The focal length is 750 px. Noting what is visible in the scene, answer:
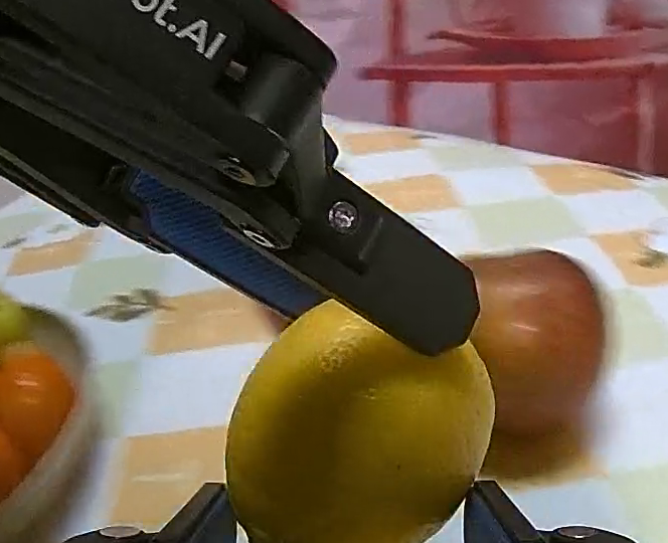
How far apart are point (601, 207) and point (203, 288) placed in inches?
8.54

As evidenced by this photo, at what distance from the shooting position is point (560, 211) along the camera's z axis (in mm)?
395

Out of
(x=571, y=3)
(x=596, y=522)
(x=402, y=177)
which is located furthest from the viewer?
(x=571, y=3)

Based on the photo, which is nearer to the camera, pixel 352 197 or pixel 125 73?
pixel 125 73

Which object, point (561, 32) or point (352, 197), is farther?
point (561, 32)

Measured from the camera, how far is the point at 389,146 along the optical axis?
52.5 centimetres

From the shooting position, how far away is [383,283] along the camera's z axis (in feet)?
0.428

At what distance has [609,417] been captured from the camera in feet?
0.803

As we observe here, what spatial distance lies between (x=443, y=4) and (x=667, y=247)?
1.926 ft

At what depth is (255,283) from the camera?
0.175 m

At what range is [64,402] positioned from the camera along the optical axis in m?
0.257

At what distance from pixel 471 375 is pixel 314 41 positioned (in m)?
0.074

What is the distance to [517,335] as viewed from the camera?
0.714 ft

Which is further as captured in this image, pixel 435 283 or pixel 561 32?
pixel 561 32

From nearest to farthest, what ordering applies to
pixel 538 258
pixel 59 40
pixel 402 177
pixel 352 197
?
pixel 59 40, pixel 352 197, pixel 538 258, pixel 402 177

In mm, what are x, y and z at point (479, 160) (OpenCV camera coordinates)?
(94, -73, 478)

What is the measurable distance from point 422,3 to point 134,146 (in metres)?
0.811

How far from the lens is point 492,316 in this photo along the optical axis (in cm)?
22.2

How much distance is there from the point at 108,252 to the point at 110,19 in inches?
14.73

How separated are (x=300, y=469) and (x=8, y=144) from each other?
91 millimetres

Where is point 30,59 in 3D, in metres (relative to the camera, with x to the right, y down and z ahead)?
(-0.039, -0.027, 0.088)

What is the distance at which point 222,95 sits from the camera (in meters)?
0.088

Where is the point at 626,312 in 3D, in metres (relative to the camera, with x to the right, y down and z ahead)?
(0.123, 0.016, 0.301)
